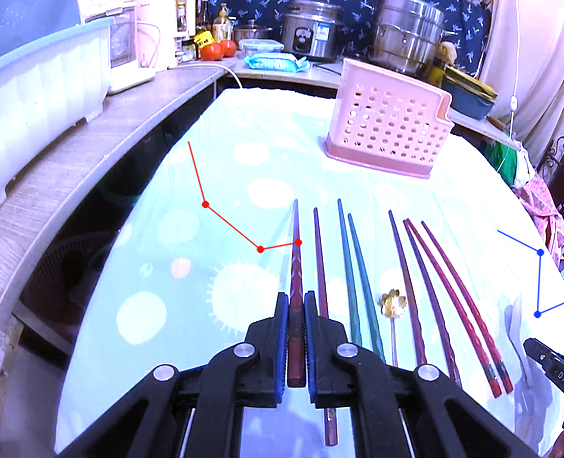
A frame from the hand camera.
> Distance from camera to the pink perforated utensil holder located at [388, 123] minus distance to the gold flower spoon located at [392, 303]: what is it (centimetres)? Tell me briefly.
The pink perforated utensil holder located at [388, 123] sits 11.5 cm further back.
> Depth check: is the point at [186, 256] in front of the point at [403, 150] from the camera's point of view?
Yes
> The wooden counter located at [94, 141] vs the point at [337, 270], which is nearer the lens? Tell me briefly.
The point at [337, 270], it seems.
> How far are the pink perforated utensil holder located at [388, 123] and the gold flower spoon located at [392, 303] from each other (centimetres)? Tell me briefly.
It comes to 24.9 cm.
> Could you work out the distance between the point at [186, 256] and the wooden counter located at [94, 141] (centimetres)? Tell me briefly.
It's about 24.2 cm.
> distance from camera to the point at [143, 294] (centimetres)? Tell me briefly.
20.3 cm, roughly.
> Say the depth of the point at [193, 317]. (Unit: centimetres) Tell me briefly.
The point at [193, 317] sits about 19.7 cm away.
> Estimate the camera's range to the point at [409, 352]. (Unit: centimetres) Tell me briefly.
About 19.0 cm.
